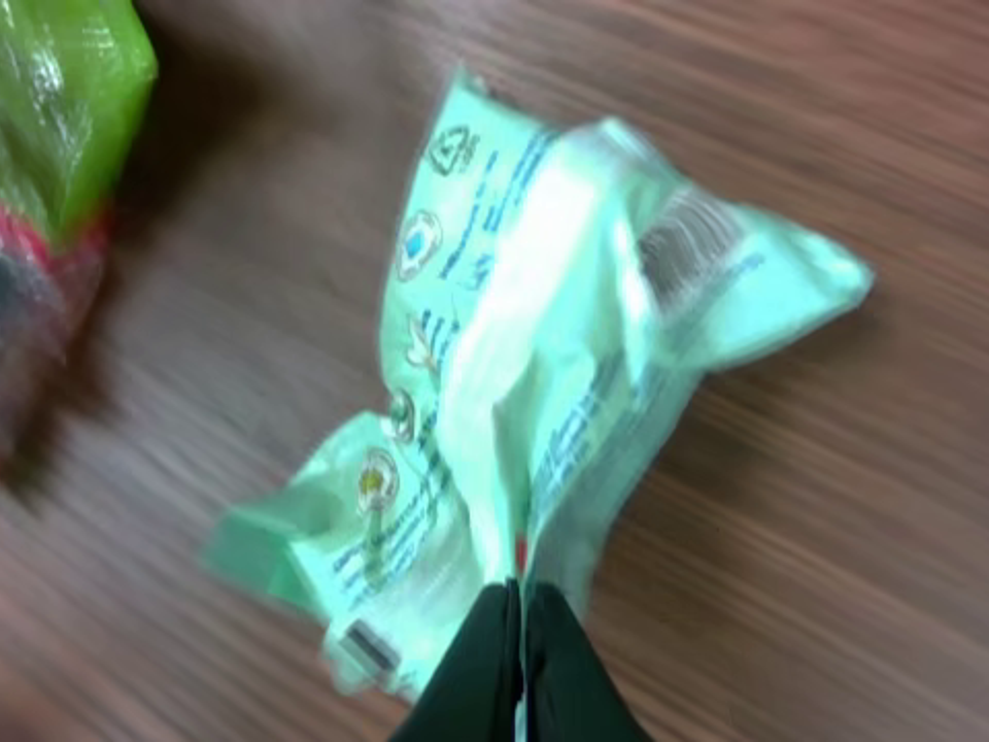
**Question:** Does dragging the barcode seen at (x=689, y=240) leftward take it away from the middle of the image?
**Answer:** no

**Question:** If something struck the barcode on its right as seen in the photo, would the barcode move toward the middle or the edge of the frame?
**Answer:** the middle

